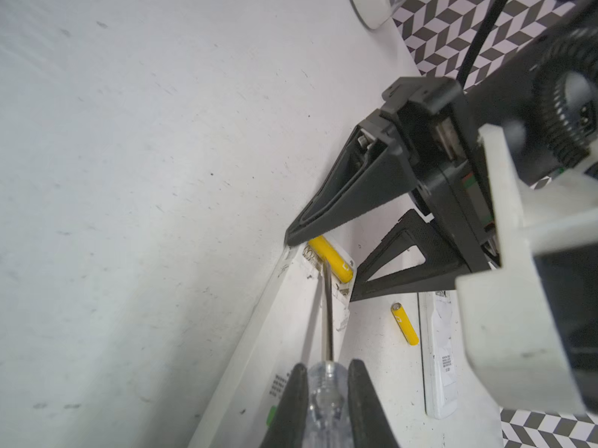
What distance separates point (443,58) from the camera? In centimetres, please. 47.1 cm
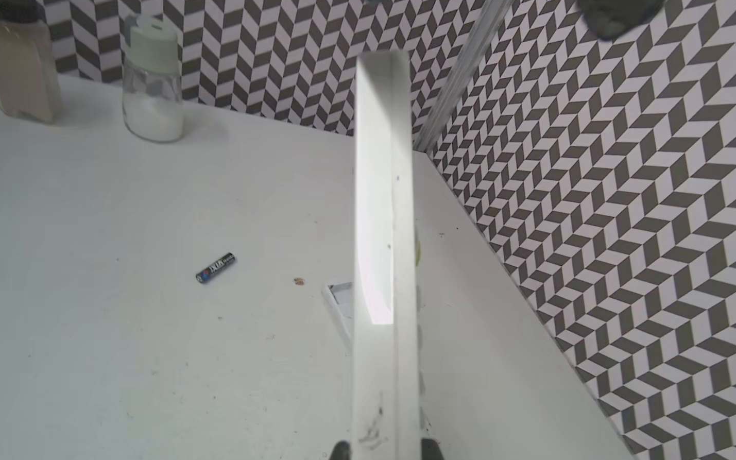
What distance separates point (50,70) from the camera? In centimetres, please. 39.4 cm
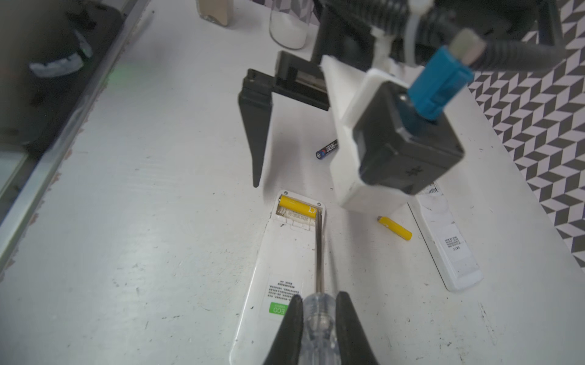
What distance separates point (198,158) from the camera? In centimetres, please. 20.7 cm
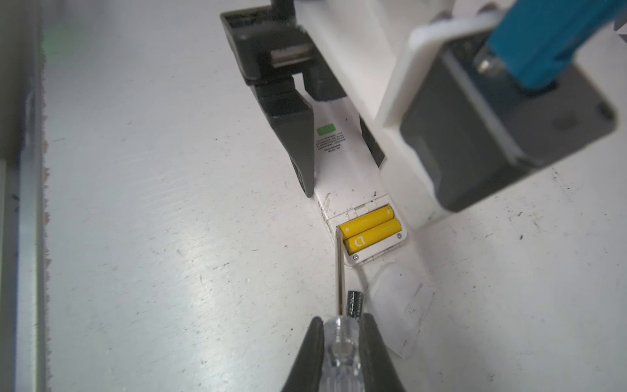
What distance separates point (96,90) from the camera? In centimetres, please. 17.5 cm
